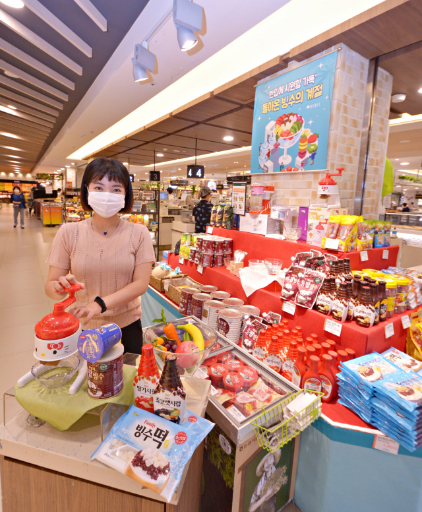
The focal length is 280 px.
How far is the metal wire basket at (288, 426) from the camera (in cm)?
131.3
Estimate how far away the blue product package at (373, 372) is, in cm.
158.7
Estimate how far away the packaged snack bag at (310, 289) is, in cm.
196.4
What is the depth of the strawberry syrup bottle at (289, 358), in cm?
175.1
